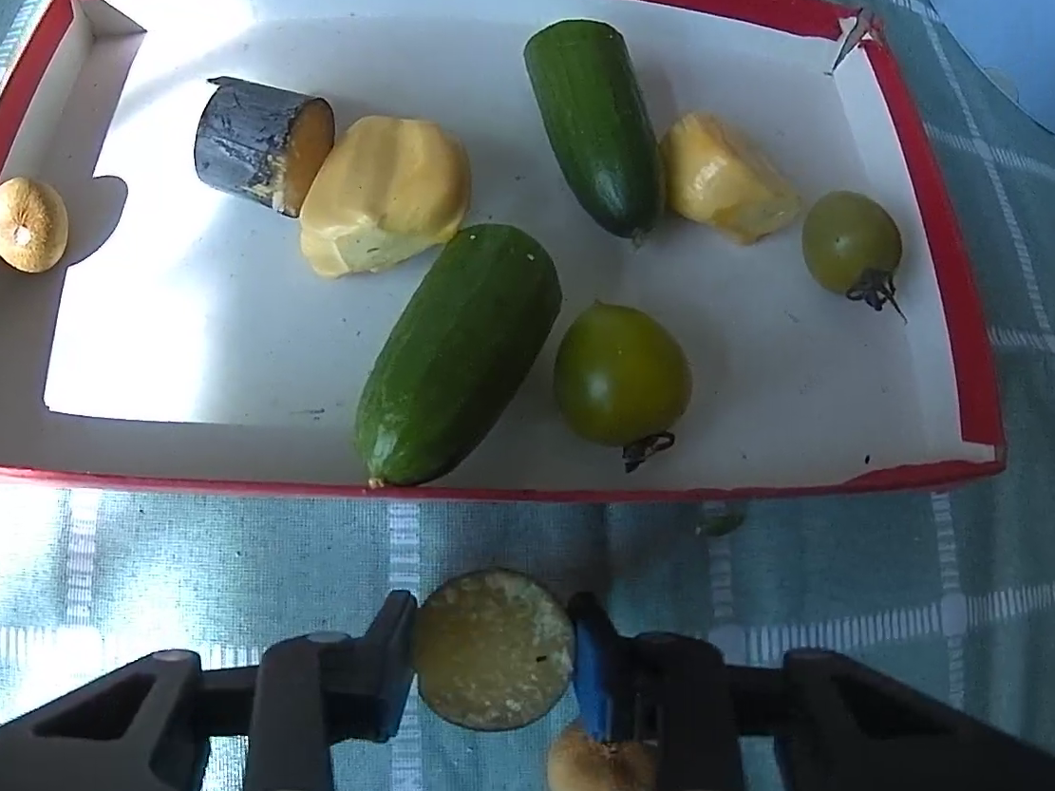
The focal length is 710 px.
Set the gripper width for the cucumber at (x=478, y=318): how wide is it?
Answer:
~31 mm
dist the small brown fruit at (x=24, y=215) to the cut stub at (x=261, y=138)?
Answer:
~76 mm
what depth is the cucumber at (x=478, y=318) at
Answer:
~159 mm
